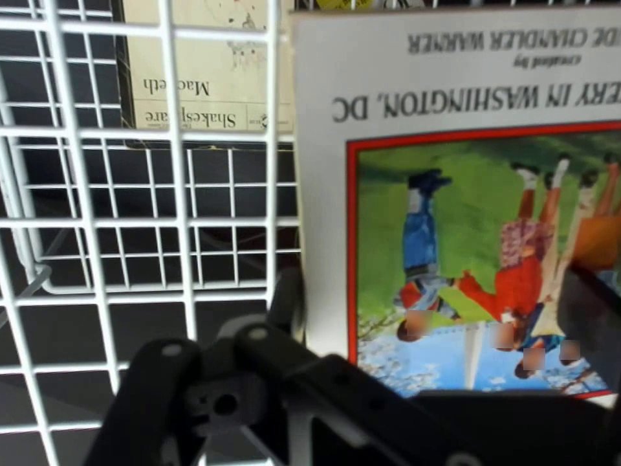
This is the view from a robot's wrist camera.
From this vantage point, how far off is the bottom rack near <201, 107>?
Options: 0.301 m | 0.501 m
0.301 m
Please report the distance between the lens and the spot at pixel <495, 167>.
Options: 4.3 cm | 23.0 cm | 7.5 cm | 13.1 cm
13.1 cm
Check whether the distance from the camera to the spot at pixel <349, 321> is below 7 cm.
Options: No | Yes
No
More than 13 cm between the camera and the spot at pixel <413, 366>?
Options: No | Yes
Yes
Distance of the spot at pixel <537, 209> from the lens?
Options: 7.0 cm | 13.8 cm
13.8 cm
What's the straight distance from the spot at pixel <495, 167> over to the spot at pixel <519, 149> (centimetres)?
0.8 cm
